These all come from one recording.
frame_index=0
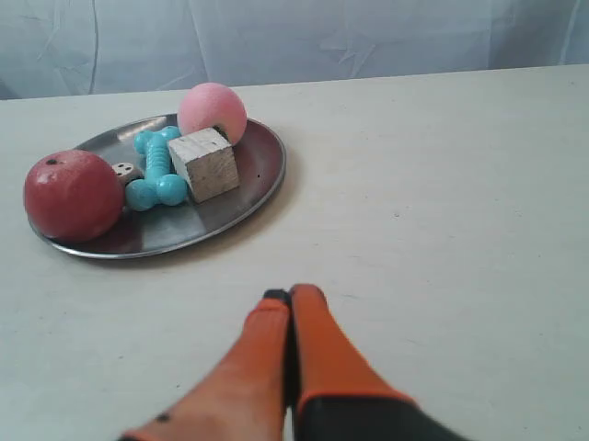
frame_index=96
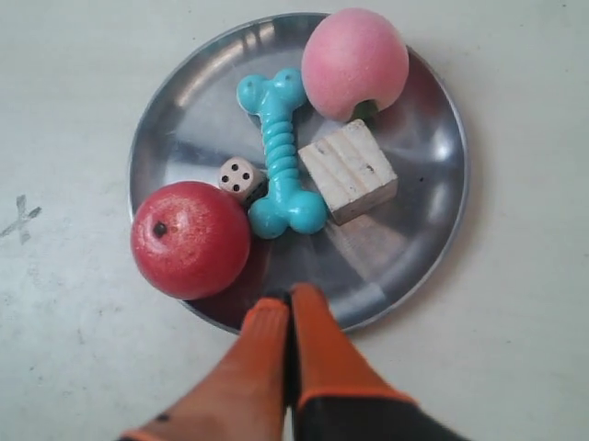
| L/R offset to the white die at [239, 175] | left by 3.6 cm |
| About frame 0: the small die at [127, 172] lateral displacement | left by 15.9 cm |
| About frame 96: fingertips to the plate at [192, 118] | 29.7 cm |
